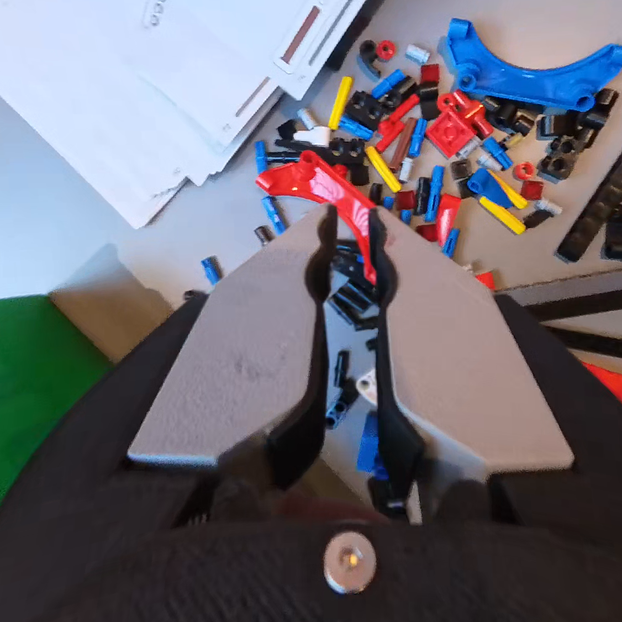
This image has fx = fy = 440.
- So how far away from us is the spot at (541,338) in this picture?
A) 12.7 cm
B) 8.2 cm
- B
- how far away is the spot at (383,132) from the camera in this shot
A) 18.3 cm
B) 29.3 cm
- A
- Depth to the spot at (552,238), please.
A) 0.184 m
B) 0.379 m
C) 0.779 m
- A
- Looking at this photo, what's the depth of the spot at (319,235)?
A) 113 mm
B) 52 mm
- A
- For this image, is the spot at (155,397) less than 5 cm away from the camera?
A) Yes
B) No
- B
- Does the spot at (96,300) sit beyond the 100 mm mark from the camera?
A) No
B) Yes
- B
